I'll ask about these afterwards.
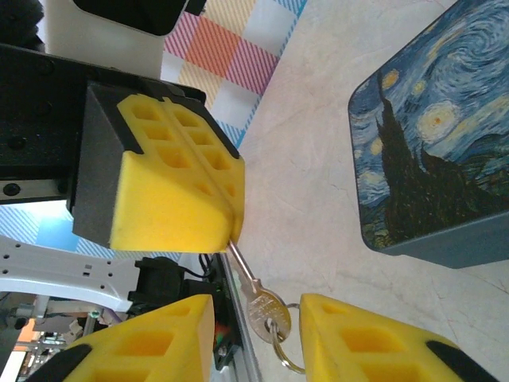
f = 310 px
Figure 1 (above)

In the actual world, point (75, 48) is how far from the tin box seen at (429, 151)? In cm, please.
17.4 cm
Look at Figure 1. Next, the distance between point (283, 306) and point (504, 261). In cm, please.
16.9 cm
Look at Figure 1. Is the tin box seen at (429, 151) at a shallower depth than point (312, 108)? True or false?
true
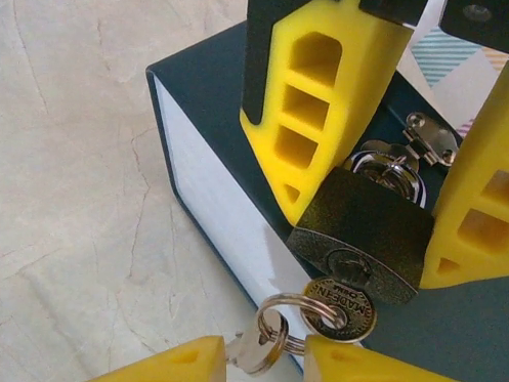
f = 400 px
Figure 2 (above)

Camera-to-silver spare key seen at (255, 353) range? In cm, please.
10.5 cm
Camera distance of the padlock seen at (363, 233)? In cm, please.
9.2 cm
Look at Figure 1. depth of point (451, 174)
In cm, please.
15.0 cm
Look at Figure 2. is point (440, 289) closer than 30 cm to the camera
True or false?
true
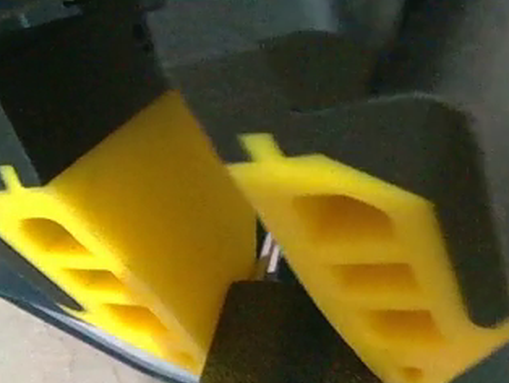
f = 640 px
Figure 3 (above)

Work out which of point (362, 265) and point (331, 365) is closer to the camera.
point (362, 265)
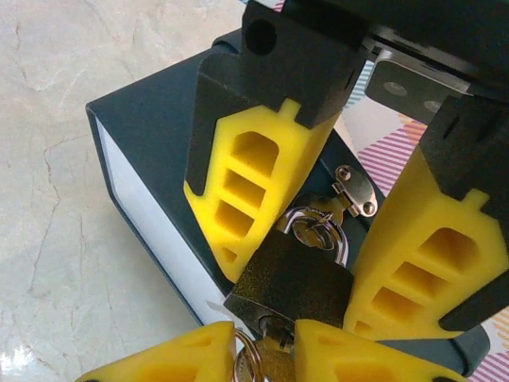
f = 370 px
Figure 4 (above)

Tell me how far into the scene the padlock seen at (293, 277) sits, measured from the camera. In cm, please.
10.1 cm
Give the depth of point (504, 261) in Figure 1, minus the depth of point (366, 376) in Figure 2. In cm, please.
11.5 cm
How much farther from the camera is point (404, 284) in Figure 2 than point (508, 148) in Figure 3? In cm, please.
2.7 cm
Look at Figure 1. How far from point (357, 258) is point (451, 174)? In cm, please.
15.3 cm
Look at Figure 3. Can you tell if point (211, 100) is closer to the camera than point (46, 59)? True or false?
true
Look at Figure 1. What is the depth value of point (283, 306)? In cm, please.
9.2 cm
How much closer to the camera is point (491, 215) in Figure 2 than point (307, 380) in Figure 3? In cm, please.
2.1 cm
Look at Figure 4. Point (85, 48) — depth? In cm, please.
30.4 cm
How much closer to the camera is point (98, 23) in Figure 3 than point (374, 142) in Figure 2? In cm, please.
4.6 cm
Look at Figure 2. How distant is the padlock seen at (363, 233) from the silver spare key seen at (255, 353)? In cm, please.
4.3 cm
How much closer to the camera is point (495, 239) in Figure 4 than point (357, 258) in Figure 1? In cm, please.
22.2 cm
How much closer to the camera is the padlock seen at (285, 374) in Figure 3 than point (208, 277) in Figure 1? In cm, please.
49.4 cm
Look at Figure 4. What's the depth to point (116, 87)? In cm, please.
30.8 cm
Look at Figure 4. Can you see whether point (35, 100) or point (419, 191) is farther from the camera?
point (35, 100)
